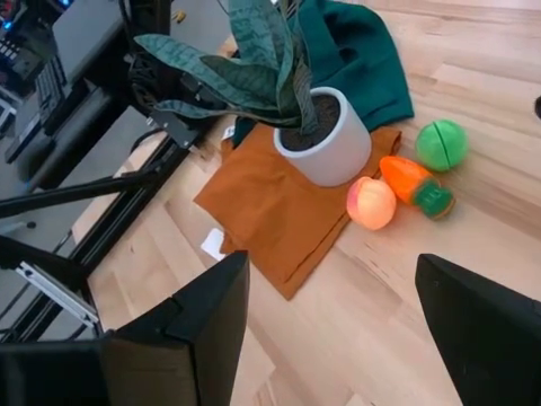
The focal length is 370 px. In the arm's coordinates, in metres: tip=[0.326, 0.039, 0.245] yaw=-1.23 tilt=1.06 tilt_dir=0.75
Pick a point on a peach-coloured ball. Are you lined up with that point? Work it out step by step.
Peach-coloured ball: pixel (371, 196)
Where the gripper would land if it went straight down: (490, 372)
Gap right in the image ≈ -0.060 m
Gap up in the image ≈ 0.160 m
Image right, in the arm's axes = (cos(yaw), sin(yaw)) = (cos(-1.23), sin(-1.23)) = (0.334, -0.942)
Image up, in the arm's axes = (-sin(yaw), cos(yaw)) = (0.942, 0.334)
Move = gap right × image right + gap up × image up = -0.060 × (0.334, -0.942) + 0.160 × (0.942, 0.334) = (0.131, 0.110) m
Goal = tip + move = (0.326, 0.039) + (0.131, 0.110) = (0.457, 0.149) m
Length of the move = √(0.131² + 0.110²) = 0.171 m
Lined up (within 0.02 m)? 0.171 ≥ 0.02, so no
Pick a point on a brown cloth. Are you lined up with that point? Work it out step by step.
Brown cloth: pixel (281, 214)
Where the gripper would land if it went straight down: (490, 372)
Gap right in the image ≈ -0.193 m
Gap up in the image ≈ 0.198 m
Image right, in the arm's axes = (cos(yaw), sin(yaw)) = (cos(-1.23), sin(-1.23)) = (0.334, -0.942)
Image up, in the arm's axes = (-sin(yaw), cos(yaw)) = (0.942, 0.334)
Move = gap right × image right + gap up × image up = -0.193 × (0.334, -0.942) + 0.198 × (0.942, 0.334) = (0.122, 0.248) m
Goal = tip + move = (0.326, 0.039) + (0.122, 0.248) = (0.448, 0.287) m
Length of the move = √(0.122² + 0.248²) = 0.276 m
Lined up (within 0.02 m)? 0.276 ≥ 0.02, so no
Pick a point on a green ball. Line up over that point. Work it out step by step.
Green ball: pixel (441, 142)
Where the gripper would land if it went straight down: (490, 372)
Gap right in the image ≈ 0.015 m (measured in the arm's xy plane; from this camera angle, the point appears left of the landing spot)
Gap up in the image ≈ 0.196 m
Image right, in the arm's axes = (cos(yaw), sin(yaw)) = (cos(-1.23), sin(-1.23)) = (0.334, -0.942)
Image up, in the arm's axes = (-sin(yaw), cos(yaw)) = (0.942, 0.334)
Move = gap right × image right + gap up × image up = 0.015 × (0.334, -0.942) + 0.196 × (0.942, 0.334) = (0.190, 0.051) m
Goal = tip + move = (0.326, 0.039) + (0.190, 0.051) = (0.516, 0.090) m
Length of the move = √(0.190² + 0.051²) = 0.197 m
Lined up to begin with (within 0.02 m)? 0.197 ≥ 0.02, so no
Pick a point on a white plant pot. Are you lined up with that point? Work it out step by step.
White plant pot: pixel (331, 162)
Where the gripper would land if it went straight down: (490, 372)
Gap right in the image ≈ -0.099 m
Gap up in the image ≈ 0.219 m
Image right, in the arm's axes = (cos(yaw), sin(yaw)) = (cos(-1.23), sin(-1.23)) = (0.334, -0.942)
Image up, in the arm's axes = (-sin(yaw), cos(yaw)) = (0.942, 0.334)
Move = gap right × image right + gap up × image up = -0.099 × (0.334, -0.942) + 0.219 × (0.942, 0.334) = (0.173, 0.166) m
Goal = tip + move = (0.326, 0.039) + (0.173, 0.166) = (0.499, 0.205) m
Length of the move = √(0.173² + 0.166²) = 0.240 m
Lined up (within 0.02 m)? 0.240 ≥ 0.02, so no
